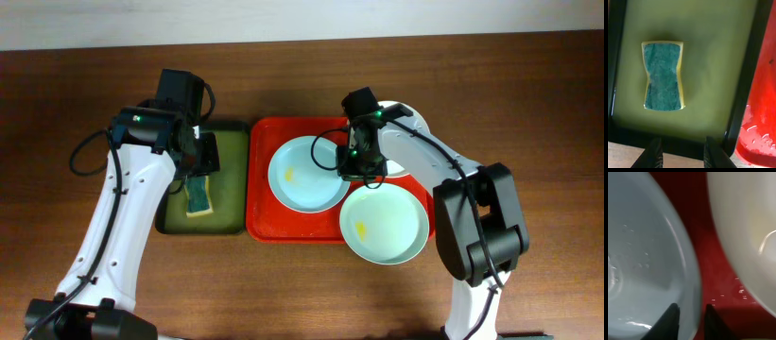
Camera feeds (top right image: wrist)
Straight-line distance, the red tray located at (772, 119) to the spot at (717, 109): 0.08m.
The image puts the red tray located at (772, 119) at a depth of 0.28m.
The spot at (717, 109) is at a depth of 0.28m.
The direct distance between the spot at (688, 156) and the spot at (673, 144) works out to 0.03m.
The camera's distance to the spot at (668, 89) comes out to 0.25m.
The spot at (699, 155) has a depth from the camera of 0.26m.
